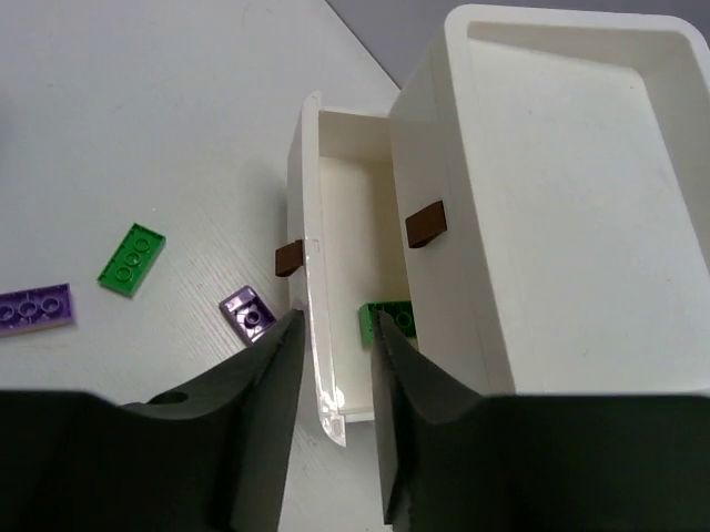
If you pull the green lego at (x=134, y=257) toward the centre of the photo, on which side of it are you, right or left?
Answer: right
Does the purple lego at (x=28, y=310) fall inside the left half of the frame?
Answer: yes
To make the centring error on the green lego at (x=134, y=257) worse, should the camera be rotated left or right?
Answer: right
